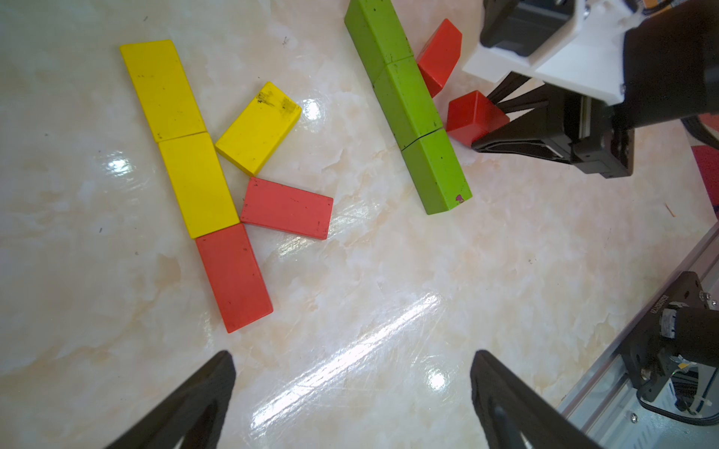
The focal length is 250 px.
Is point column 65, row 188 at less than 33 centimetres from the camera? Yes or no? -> Yes
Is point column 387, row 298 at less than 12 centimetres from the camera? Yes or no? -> No
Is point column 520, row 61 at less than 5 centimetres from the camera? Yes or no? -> No
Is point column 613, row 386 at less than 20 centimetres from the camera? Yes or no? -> No
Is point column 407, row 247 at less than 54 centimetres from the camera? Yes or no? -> Yes
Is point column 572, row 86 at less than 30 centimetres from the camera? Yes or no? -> Yes
